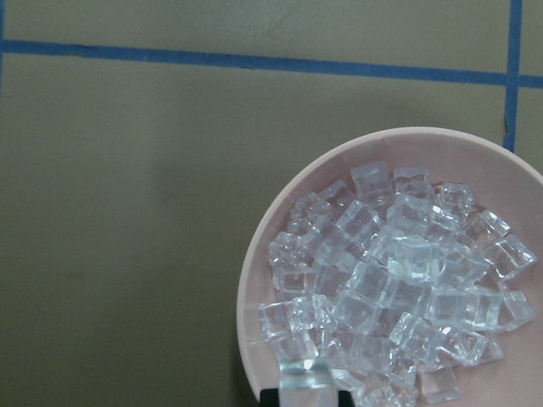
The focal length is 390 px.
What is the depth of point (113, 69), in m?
0.30
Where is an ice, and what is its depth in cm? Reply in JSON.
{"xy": [510, 258], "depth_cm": 25.9}
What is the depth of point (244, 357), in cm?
20.9
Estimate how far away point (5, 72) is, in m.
0.30
